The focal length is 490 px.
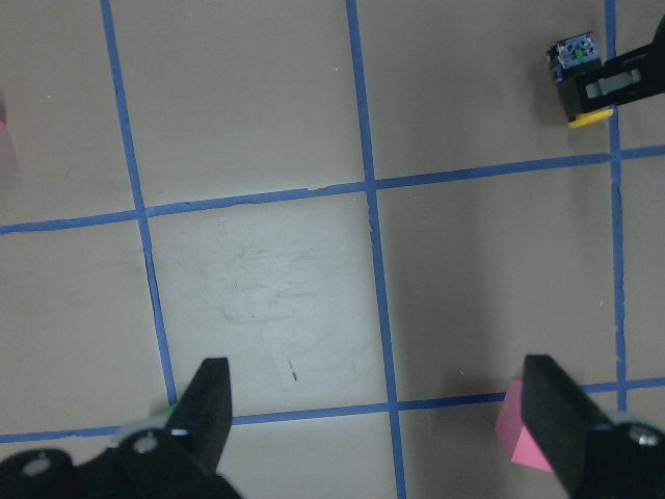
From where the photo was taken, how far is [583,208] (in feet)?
1.576

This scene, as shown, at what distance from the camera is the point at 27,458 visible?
0.092 m

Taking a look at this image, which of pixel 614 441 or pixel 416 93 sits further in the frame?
pixel 416 93

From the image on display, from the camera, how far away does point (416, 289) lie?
501 millimetres

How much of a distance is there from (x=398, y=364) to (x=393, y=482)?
0.450 ft

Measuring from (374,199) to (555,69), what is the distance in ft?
0.670

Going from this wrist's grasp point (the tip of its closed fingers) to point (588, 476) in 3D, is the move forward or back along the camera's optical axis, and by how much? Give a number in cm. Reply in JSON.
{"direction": "back", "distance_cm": 8.0}

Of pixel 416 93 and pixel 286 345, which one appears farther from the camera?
pixel 286 345

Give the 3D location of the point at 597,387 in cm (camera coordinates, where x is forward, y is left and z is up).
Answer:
(50.7, -26.9, -14.6)

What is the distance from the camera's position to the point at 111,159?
49.6 cm

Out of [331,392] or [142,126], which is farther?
[331,392]

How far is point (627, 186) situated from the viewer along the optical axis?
0.475 m

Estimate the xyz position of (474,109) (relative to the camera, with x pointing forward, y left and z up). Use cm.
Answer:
(47.1, -12.9, 13.4)

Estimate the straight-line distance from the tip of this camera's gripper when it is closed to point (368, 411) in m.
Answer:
0.390

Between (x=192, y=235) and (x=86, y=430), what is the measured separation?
257 millimetres

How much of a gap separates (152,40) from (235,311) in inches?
11.16

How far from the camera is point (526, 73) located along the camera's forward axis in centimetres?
46.4

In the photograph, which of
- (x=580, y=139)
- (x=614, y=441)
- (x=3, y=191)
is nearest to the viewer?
(x=614, y=441)

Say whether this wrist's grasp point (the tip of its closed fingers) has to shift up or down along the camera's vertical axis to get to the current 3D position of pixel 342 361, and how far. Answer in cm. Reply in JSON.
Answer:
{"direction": "down", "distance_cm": 8.2}

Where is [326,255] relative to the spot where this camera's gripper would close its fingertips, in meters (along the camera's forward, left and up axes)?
(0.341, 0.026, 0.031)

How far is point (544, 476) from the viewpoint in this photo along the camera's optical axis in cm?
52.5

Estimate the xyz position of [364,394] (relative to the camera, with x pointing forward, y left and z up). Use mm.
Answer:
(521, -25, -157)

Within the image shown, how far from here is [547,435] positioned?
126 mm

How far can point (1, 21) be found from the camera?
0.480 meters

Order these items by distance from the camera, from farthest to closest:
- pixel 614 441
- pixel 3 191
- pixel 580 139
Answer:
1. pixel 3 191
2. pixel 580 139
3. pixel 614 441

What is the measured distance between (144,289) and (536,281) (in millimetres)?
407

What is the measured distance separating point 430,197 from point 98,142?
0.341 metres
